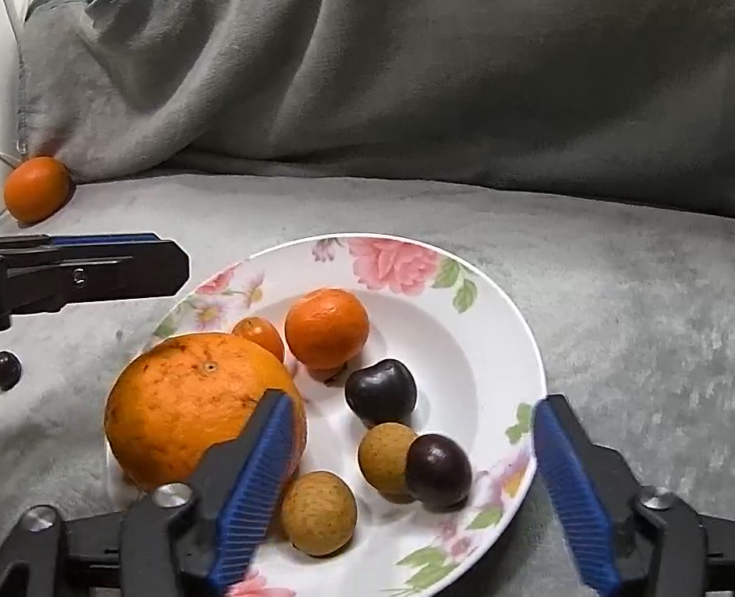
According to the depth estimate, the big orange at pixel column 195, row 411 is 143 millimeters from the camera.
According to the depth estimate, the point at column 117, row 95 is 382 millimeters from the camera.
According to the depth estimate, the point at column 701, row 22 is 174 millimeters from the camera.
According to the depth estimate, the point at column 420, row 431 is 184 millimeters from the camera.
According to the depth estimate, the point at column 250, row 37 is 278 millimeters from the camera.
